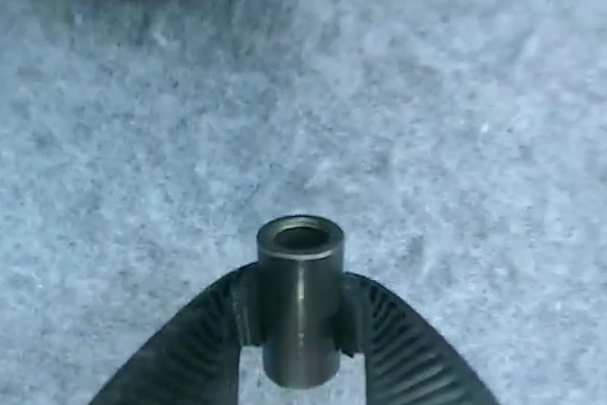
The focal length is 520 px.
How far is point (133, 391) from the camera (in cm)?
8.3
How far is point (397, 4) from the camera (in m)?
0.14
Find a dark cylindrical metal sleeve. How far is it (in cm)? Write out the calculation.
Pixel: (312, 308)
Edges: (300, 216), (300, 388)
Size in pixels = 388 − 216 = 172 px
True size ≈ 3.9 cm
Distance from the camera = focal length × true size / size in pixels = 520 × 3.9 / 172 = 11.8 cm
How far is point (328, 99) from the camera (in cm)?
14.5
